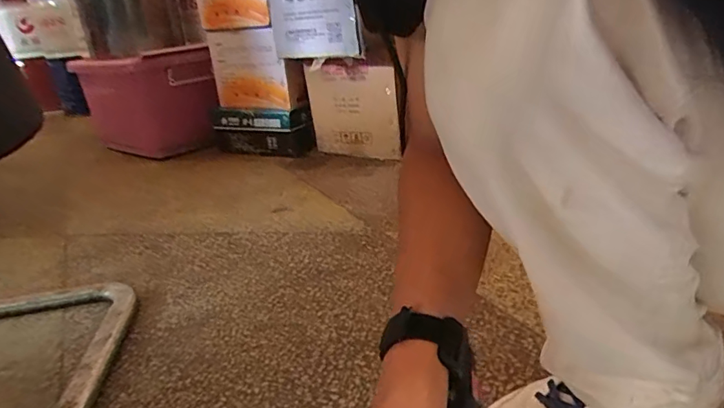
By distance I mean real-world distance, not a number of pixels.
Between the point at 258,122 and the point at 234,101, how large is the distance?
0.110 m

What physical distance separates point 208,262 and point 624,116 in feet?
2.588

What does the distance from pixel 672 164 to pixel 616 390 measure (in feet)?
0.804

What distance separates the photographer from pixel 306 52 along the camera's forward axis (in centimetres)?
124.6

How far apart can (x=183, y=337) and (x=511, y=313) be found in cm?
44.8

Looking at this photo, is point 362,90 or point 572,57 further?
point 362,90

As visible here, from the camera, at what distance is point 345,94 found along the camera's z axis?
132.2 centimetres

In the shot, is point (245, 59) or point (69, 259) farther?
point (245, 59)

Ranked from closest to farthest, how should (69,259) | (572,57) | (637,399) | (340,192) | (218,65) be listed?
(572,57), (637,399), (69,259), (340,192), (218,65)

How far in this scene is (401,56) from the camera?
0.363 m

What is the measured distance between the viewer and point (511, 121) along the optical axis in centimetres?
24.4

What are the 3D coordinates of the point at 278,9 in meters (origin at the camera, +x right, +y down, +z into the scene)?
(-0.207, -0.480, 1.258)

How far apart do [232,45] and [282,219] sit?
1.949 ft

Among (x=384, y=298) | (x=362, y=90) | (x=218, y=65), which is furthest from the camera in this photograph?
(x=218, y=65)

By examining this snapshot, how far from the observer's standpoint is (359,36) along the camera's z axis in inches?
45.37

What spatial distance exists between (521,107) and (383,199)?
0.829 m

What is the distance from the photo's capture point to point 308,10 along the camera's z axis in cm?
120.3

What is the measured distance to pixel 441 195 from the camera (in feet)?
1.314

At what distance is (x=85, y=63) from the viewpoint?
1516 mm

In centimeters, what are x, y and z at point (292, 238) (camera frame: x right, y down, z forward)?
(-13.0, 6.5, 95.1)

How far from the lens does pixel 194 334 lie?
2.317 feet

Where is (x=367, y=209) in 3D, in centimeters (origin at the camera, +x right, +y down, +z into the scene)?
(1.1, 1.1, 102.9)

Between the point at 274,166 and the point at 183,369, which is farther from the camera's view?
the point at 274,166
